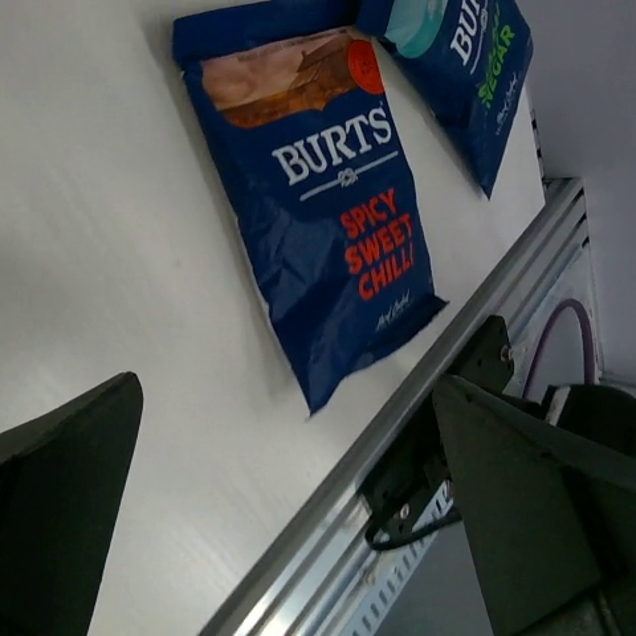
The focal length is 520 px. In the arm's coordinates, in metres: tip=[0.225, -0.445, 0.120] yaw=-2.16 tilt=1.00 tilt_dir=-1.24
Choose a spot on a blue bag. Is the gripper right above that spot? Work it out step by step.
Blue bag: pixel (285, 86)
Spot straight below the gripper: (125, 341)
Gap right in the picture ≈ 0.076 m
Gap up in the picture ≈ 0.120 m
Picture right, in the arm's axes = (cos(yaw), sin(yaw)) = (cos(-2.16), sin(-2.16)) = (-0.556, -0.831)
Picture up, in the arm's axes = (-sin(yaw), cos(yaw)) = (0.831, -0.556)
Move = gap right · picture right + gap up · picture up = 0.076 · (-0.556, -0.831) + 0.120 · (0.831, -0.556) = (0.057, -0.130) m
Target = tip + move = (0.225, -0.445) + (0.057, -0.130) = (0.282, -0.575) m
Length of the move = √(0.057² + (-0.130)²) = 0.142 m
Lined up (within 0.02 m)? 0.142 ≥ 0.02, so no
